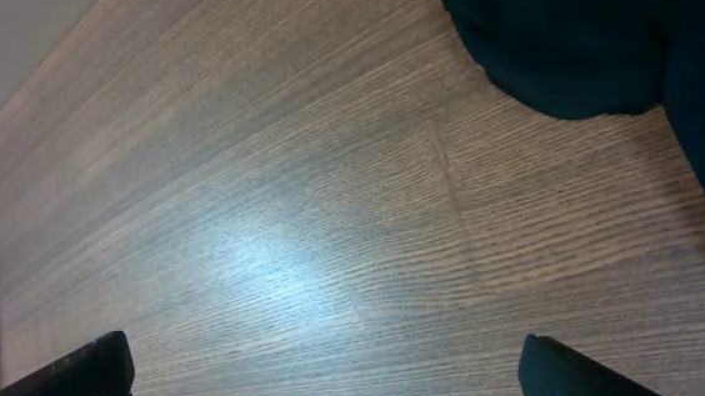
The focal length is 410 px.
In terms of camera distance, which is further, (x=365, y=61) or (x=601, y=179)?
(x=365, y=61)

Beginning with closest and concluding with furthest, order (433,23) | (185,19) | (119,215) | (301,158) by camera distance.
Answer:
(433,23) < (301,158) < (185,19) < (119,215)

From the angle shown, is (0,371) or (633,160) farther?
(0,371)

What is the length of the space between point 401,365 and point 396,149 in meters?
0.124

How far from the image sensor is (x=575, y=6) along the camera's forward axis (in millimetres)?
182

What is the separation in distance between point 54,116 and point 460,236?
0.458 meters

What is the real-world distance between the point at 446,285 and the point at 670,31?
0.475ft

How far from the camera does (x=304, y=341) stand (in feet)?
0.853

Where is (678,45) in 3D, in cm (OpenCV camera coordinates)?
(12.2, -5.7, 15.7)

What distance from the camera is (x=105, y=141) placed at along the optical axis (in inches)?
15.08

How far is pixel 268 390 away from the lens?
27.1cm

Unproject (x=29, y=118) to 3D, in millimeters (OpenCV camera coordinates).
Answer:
(-383, -95, 461)

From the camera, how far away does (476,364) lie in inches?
8.25

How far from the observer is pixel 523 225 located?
0.670 feet

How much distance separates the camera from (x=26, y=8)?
15.31 inches

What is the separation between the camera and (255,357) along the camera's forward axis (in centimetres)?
27.8

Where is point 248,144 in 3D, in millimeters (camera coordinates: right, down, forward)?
(-76, -39, 294)

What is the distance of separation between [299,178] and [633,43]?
0.614 feet

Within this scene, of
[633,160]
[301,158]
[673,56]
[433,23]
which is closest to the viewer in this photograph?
[673,56]

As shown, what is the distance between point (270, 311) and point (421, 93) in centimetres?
17.3

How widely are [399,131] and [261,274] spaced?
13.5cm

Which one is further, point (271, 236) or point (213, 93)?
point (213, 93)

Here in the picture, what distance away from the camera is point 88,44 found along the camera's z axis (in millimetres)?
408
